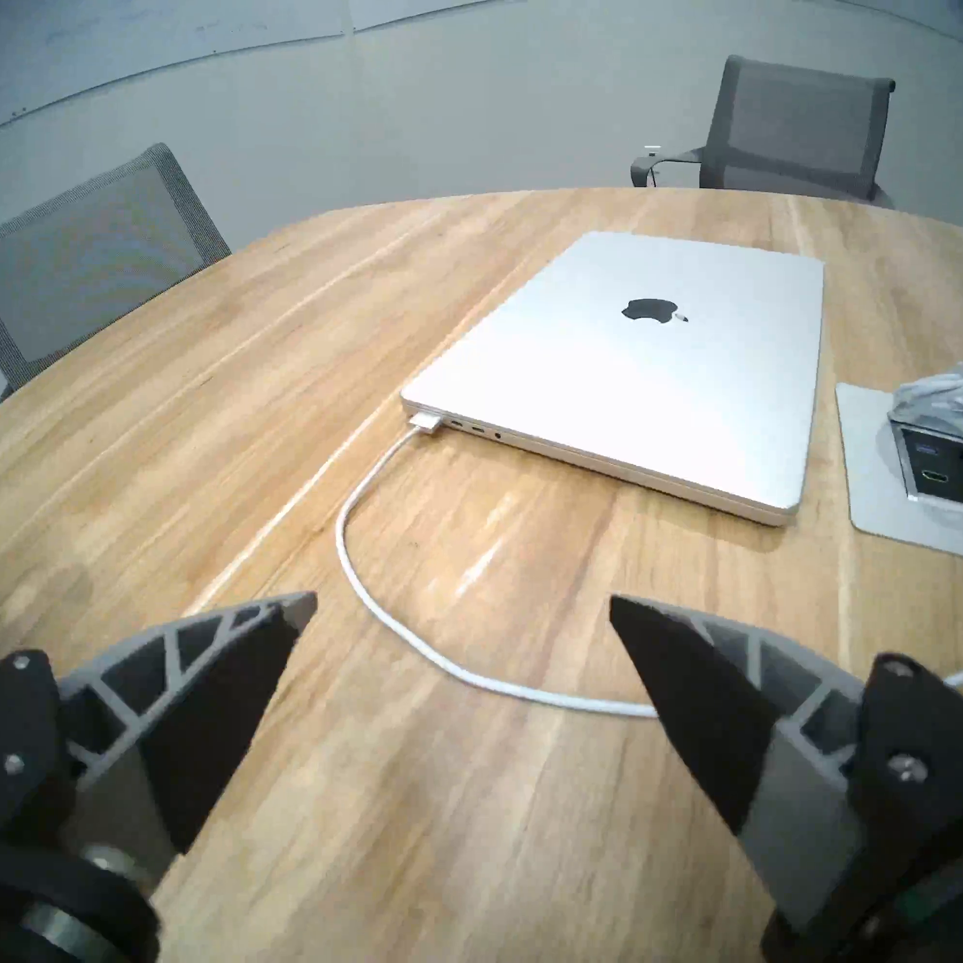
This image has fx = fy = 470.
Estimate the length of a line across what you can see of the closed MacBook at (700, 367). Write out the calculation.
True size ≈ 21.9 cm
Endpoints: (491, 312), (815, 398)
Size in pixels = √((815 - 491)² + (398 - 312)²) = 335 px
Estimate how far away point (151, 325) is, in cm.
52.8
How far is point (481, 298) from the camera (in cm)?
41.6
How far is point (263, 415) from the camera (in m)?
0.332
